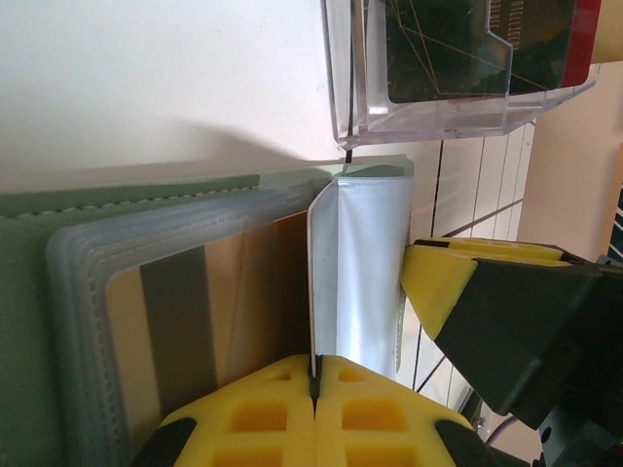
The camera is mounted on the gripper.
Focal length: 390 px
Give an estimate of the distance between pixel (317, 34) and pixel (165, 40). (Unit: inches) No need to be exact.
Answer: Around 2 inches.
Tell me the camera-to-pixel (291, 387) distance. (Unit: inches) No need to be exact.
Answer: The camera is 3 inches from pixel (291, 387).
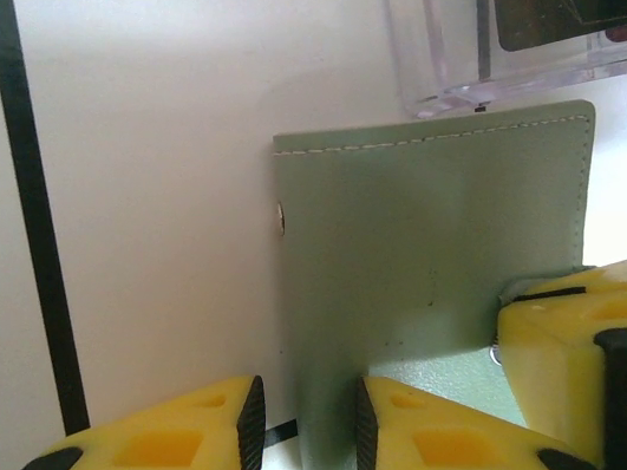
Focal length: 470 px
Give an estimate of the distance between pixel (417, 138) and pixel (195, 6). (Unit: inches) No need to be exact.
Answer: Around 2 inches.
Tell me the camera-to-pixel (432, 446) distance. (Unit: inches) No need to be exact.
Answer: The camera is 3 inches from pixel (432, 446).
